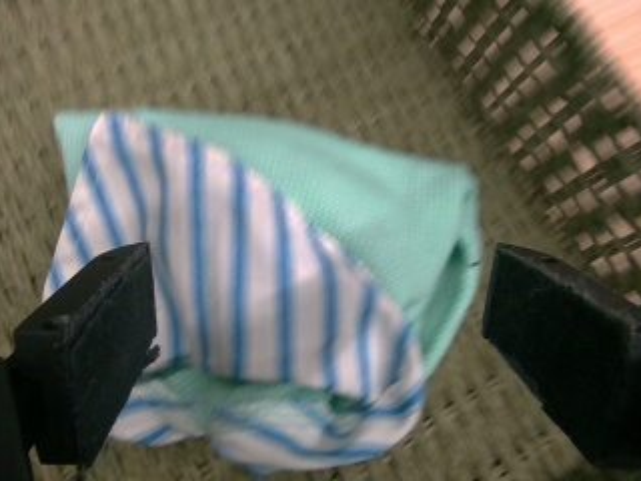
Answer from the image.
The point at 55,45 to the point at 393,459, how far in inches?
approximately 9.2 inches

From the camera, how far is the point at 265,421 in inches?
approximately 5.4 inches

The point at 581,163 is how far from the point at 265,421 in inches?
approximately 5.8 inches

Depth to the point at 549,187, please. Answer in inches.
approximately 7.5 inches

